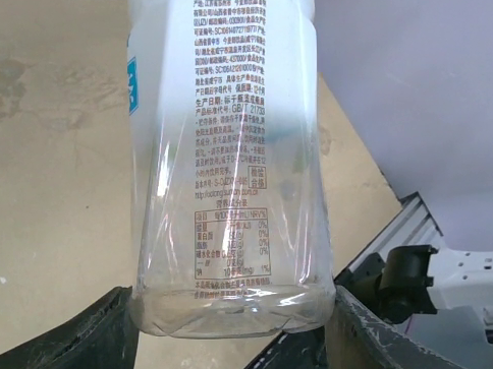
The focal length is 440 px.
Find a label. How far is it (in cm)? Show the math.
Position in the image: (229, 0)
Endpoints: (194, 136), (265, 135)
Span in the image = sqrt((265 - 194)^2 + (136 - 135)^2) = 71 px
Actual span: about 1.8 cm
Distance from the camera = focal length * actual span / span in the image = 440 * 1.8 / 71 = 11.2 cm
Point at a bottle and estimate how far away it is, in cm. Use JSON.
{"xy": [229, 212], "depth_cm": 11.2}
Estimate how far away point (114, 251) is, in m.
0.48
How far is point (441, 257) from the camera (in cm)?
54.2
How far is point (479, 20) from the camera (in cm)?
64.3
